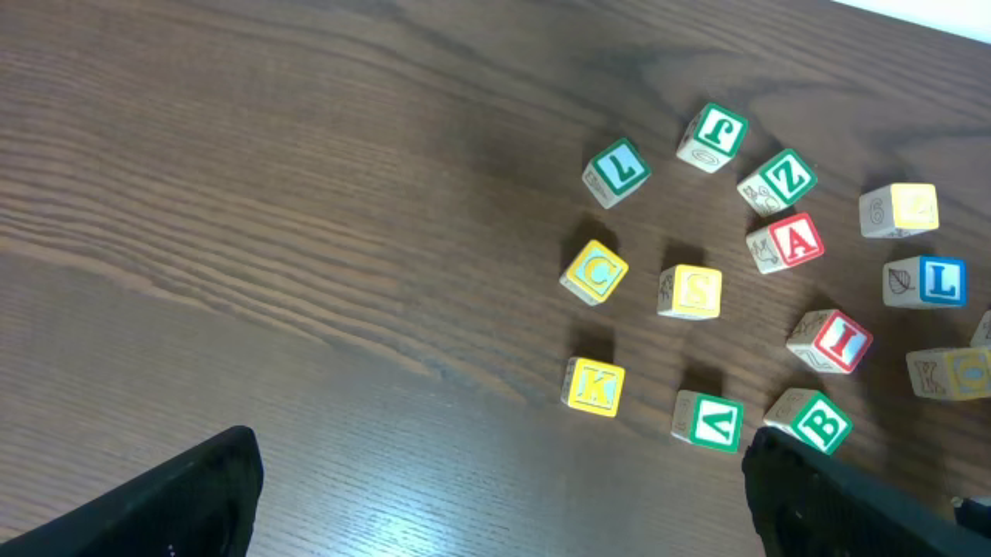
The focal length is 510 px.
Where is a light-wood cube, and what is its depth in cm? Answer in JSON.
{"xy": [900, 208], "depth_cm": 32.6}
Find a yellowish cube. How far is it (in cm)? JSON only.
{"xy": [593, 276], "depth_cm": 31.4}
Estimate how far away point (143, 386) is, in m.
0.325
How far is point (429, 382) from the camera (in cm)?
33.1
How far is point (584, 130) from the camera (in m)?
0.359
